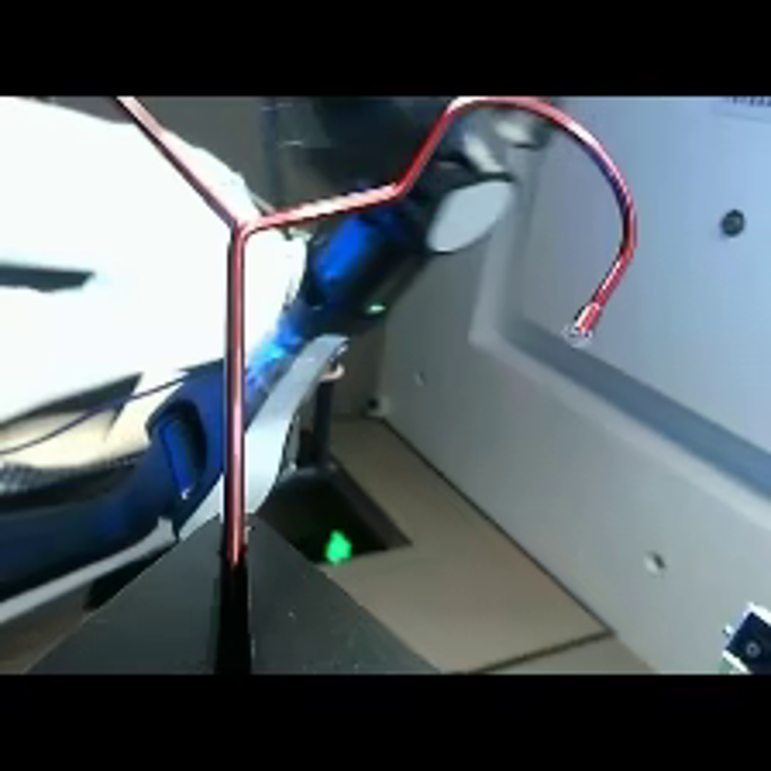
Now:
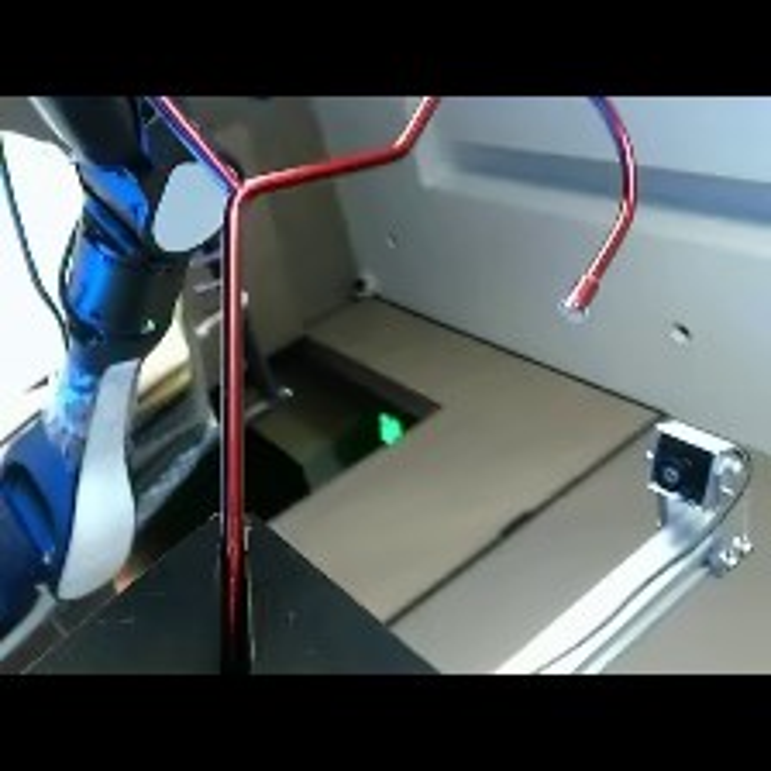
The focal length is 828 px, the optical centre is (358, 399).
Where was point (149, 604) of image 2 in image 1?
on the gripper
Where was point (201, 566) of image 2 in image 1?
on the gripper
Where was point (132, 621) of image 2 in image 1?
on the gripper
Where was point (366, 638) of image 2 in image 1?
on the gripper
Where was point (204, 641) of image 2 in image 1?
on the gripper
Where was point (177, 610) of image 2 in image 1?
on the gripper
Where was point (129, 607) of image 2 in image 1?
on the gripper
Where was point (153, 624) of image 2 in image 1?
on the gripper
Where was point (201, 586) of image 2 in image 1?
on the gripper
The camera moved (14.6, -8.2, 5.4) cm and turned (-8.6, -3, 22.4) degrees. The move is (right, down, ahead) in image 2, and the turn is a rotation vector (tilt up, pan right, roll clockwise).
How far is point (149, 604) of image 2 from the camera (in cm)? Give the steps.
Same point in image 1: it moves with the camera, so can't triangulate
Depth by eye ≈ 11.8 cm
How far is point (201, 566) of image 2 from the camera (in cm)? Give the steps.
Same point in image 1: it moves with the camera, so can't triangulate
Depth by eye ≈ 13.4 cm
